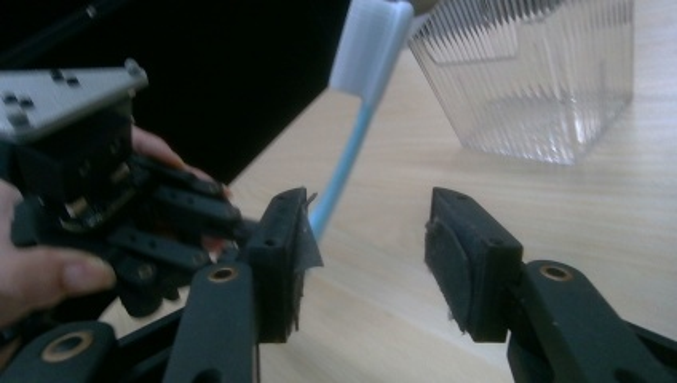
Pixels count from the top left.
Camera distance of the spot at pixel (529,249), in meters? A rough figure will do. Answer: 0.20 meters.
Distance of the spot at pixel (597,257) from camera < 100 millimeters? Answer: No.
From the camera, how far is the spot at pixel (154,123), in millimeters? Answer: 1157 millimeters.
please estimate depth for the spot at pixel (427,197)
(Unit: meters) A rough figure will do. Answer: 0.28 meters.
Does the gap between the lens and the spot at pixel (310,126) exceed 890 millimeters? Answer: No.
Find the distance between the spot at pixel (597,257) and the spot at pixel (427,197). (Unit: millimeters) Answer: 126 millimeters.
